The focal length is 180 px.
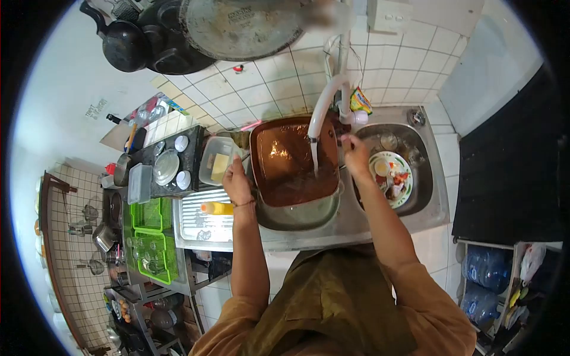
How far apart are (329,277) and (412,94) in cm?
69.0

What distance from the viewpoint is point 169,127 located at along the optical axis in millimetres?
739

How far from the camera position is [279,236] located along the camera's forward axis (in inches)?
24.73

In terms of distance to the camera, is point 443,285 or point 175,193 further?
point 443,285

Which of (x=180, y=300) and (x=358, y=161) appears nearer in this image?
(x=358, y=161)

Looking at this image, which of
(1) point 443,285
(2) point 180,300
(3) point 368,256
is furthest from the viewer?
(2) point 180,300

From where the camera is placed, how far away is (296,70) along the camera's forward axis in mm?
447

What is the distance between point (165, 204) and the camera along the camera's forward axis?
0.94 metres

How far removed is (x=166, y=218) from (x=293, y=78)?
103.5cm

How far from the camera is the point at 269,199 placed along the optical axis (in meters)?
0.54

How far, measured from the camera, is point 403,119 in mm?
608

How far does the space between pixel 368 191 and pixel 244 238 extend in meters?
0.30

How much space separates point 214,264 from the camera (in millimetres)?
768

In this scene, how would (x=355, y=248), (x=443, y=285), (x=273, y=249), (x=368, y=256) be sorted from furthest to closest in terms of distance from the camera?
(x=443, y=285), (x=273, y=249), (x=355, y=248), (x=368, y=256)

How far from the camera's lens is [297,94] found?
0.56 meters

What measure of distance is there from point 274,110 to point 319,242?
1.646 ft

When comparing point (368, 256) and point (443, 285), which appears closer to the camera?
point (368, 256)

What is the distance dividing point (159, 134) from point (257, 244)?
0.81 meters

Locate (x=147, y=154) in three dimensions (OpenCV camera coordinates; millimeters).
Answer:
(-696, -132, 683)

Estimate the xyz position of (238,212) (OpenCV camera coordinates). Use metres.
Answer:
(-0.114, 0.067, 0.384)

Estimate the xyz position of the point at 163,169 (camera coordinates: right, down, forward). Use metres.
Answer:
(-0.489, -0.049, 0.580)

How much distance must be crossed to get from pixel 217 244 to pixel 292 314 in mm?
524

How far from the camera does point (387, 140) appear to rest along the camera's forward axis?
690 mm
